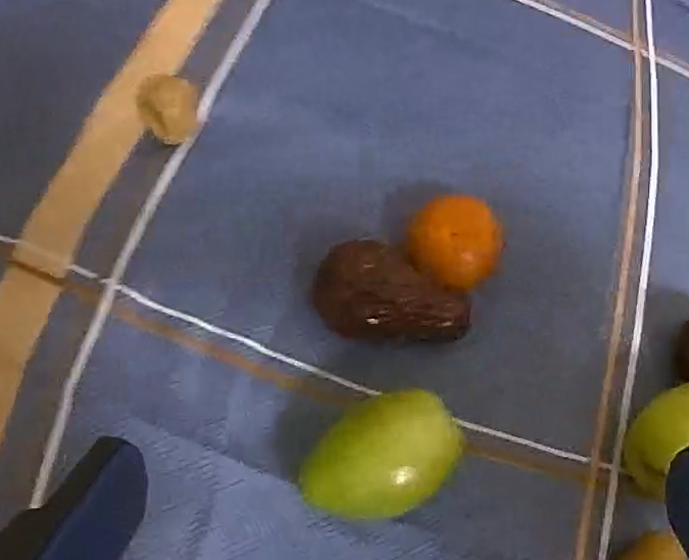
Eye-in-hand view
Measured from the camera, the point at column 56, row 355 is 208 millimetres away.
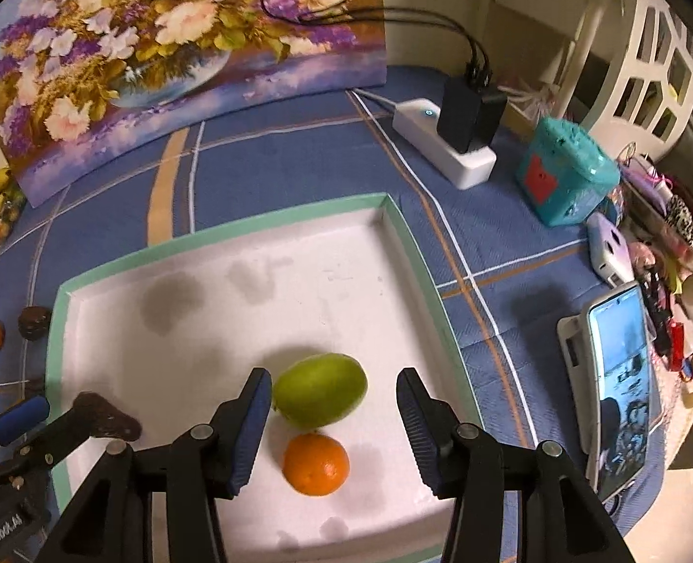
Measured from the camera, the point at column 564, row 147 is 182 millimetres away.
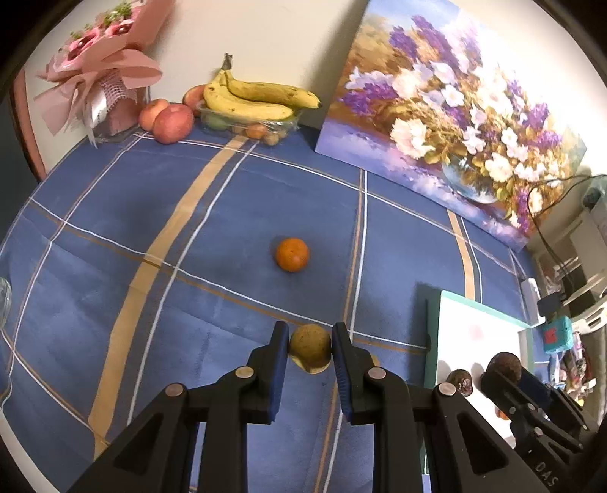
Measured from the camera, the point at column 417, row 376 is 229 millimetres away.
